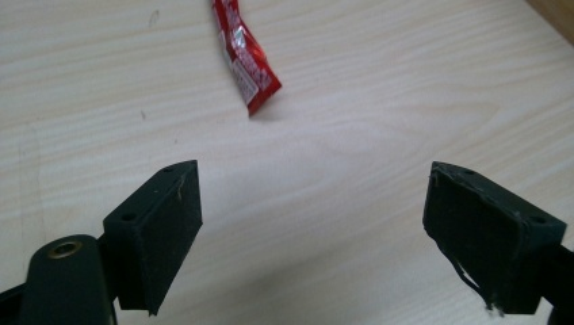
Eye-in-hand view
Give me the depth of the point at (443, 183). 8.7cm
What distance is the point at (215, 211) from the camera at? 14.7cm
Find the distance between the point at (387, 62) and the camera. 19.6cm
Please tell me the depth of the point at (408, 163) as seen from the camera. 16.4cm
